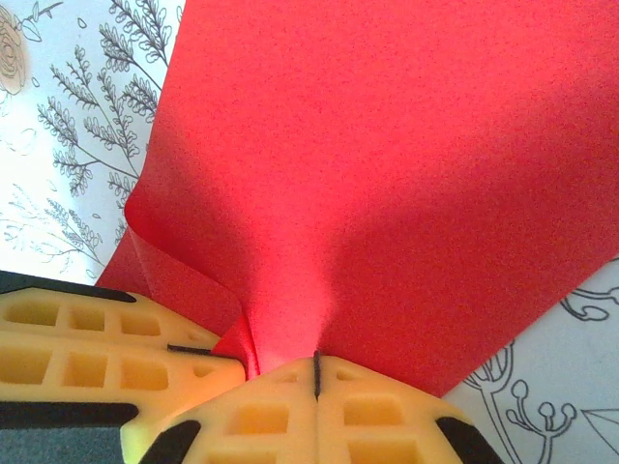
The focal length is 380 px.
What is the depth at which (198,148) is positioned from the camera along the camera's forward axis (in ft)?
0.31

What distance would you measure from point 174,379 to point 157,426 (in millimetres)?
14

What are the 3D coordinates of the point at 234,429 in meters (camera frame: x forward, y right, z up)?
(0.066, -0.014, -0.035)

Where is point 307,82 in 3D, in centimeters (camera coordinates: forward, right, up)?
(7.4, -0.1, 2.9)

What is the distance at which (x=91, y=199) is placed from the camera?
0.13m

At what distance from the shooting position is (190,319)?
11.2 centimetres

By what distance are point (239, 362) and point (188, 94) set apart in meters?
0.07

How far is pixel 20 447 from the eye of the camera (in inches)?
2.42

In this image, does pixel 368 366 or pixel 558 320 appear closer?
pixel 558 320

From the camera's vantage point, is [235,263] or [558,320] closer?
[558,320]

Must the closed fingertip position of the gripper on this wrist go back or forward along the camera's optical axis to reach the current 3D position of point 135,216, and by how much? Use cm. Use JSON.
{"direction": "forward", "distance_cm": 2.0}

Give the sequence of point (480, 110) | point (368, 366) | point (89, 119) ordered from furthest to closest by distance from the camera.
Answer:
point (89, 119)
point (368, 366)
point (480, 110)

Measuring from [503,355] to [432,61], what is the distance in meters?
0.05

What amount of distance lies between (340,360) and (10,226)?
17.7 cm

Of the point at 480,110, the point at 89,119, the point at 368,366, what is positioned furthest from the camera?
the point at 89,119

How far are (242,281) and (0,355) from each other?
5.1 centimetres

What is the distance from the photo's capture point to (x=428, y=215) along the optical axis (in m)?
0.07

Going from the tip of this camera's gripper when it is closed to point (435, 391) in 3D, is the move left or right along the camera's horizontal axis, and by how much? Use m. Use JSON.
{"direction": "right", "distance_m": 0.025}

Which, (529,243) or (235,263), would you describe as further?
(235,263)

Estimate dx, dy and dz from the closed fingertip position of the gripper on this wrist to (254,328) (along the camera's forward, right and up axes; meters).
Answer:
(0.008, -0.017, 0.010)

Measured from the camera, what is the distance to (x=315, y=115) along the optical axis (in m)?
0.07

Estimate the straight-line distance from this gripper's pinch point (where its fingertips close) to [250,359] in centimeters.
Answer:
2.1

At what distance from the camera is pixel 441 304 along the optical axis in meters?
0.07

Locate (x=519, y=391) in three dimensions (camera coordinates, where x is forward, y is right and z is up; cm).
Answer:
(6.9, 3.9, -3.0)

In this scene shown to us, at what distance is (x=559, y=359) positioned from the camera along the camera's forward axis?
0.06 m

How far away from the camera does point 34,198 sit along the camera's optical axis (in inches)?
6.08

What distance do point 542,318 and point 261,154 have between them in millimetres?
64
